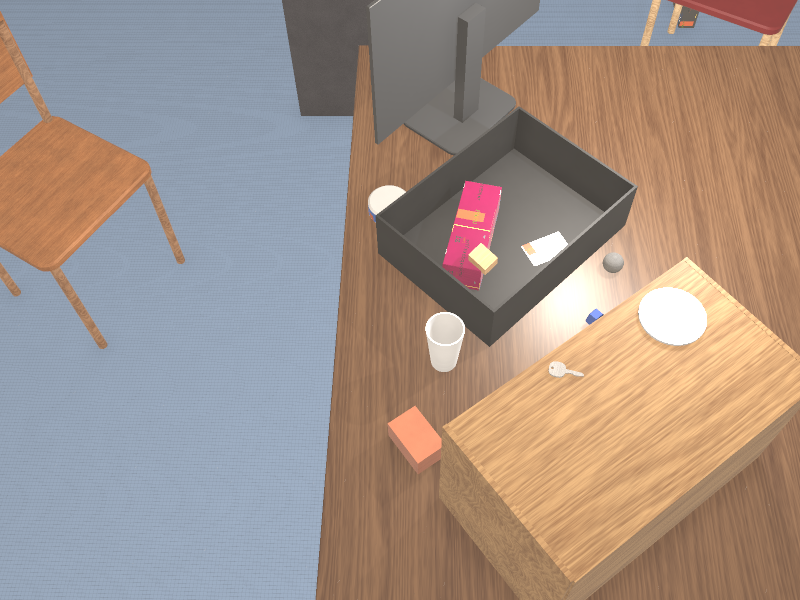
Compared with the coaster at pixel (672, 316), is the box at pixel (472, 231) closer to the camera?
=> No
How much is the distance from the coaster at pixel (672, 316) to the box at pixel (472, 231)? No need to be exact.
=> About 0.5 m
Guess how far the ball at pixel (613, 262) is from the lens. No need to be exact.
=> About 1.6 m
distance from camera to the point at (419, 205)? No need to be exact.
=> About 1.7 m
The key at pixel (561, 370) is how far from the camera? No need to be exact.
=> About 1.2 m
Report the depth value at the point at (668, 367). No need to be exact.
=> About 1.2 m
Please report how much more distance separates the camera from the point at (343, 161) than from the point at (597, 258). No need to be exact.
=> About 1.4 m
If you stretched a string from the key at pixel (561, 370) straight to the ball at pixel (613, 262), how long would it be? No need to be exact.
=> About 0.5 m
